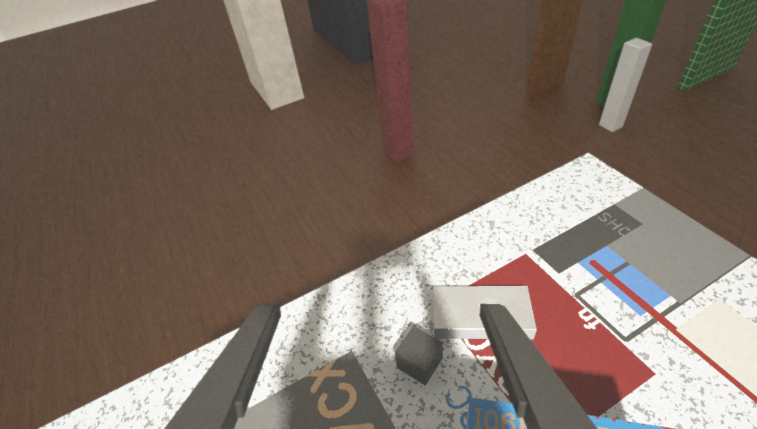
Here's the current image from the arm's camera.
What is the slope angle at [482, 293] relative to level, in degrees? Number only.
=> 1
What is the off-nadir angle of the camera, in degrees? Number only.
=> 45
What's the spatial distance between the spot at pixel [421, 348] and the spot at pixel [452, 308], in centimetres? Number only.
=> 4
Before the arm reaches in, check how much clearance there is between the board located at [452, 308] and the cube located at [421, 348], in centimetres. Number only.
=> 1
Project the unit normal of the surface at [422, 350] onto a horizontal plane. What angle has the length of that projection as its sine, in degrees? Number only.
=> 0
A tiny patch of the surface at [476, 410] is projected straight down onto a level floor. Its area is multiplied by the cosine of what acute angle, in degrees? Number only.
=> 0
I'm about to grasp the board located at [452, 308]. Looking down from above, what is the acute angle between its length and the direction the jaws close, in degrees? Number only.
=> 3
